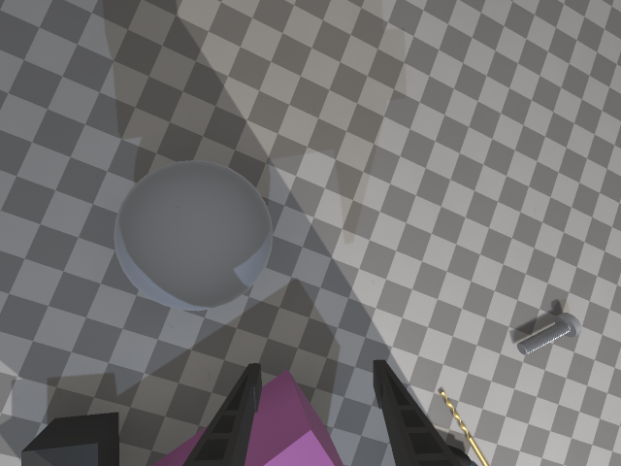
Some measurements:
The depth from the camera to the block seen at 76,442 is sixteen centimetres.
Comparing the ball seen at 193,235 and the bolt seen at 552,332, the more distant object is the bolt.
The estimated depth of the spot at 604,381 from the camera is twenty-five centimetres.
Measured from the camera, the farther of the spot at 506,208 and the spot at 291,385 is the spot at 506,208.
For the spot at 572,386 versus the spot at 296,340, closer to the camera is the spot at 296,340.
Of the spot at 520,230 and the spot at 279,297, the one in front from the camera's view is the spot at 279,297.
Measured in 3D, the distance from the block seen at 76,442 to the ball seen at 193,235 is eleven centimetres.
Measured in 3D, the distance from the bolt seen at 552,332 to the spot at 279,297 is seventeen centimetres.
